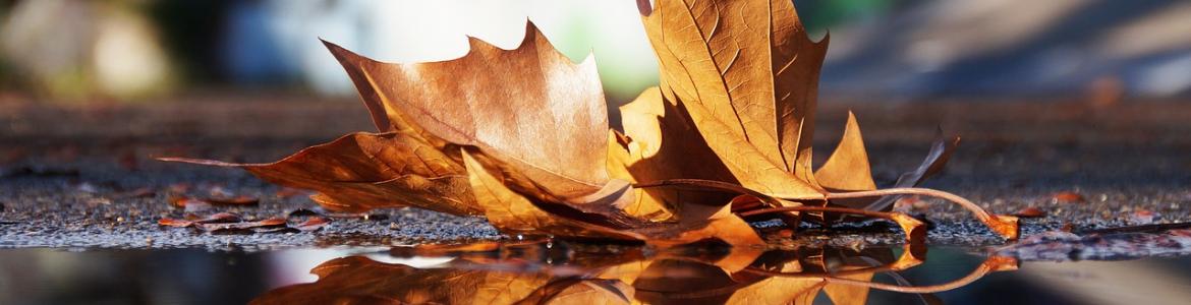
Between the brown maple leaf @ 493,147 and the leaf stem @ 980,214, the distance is 4.1in.
